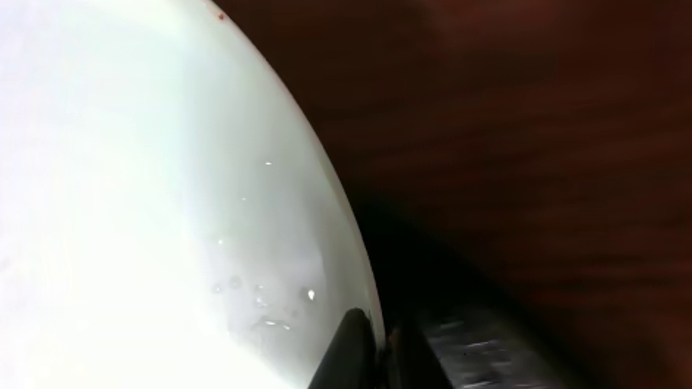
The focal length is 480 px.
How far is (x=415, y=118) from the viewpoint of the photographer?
0.121 meters

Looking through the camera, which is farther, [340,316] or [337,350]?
[340,316]

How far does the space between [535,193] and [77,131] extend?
106mm

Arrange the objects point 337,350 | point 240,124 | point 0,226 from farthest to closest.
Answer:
point 0,226 > point 240,124 > point 337,350

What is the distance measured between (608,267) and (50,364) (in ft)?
0.460

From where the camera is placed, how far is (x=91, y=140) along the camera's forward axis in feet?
0.347

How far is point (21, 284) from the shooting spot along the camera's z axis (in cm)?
12.2

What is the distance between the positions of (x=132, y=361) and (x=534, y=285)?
100 millimetres

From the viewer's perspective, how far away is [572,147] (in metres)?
0.112

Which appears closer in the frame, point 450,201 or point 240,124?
point 240,124

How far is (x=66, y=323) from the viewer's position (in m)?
0.122

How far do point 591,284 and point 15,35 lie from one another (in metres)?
0.141

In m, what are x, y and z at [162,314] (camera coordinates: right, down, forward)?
(-0.043, 0.028, 0.115)

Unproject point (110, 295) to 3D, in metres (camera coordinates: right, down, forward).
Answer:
(-0.056, 0.024, 0.117)

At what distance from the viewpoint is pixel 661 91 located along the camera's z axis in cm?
10.7

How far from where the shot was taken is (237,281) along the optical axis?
107 mm

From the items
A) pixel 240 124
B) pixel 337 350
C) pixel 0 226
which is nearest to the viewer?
pixel 337 350

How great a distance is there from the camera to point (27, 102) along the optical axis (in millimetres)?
106

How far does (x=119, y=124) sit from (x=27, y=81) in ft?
0.075

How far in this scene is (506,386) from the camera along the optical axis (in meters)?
0.112

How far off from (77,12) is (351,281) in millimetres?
78

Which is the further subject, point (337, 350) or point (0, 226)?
point (0, 226)

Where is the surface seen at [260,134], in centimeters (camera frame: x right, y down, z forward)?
(-1.7, -1.2, 9.6)
